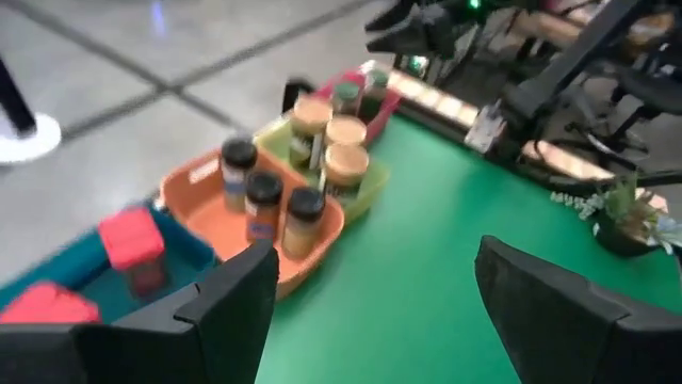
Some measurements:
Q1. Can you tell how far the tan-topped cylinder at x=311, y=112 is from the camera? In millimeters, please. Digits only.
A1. 519

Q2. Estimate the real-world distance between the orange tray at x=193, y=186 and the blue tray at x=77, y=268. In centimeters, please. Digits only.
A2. 16

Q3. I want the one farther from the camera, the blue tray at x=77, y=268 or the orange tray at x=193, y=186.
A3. orange tray

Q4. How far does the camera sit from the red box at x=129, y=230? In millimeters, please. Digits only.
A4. 356

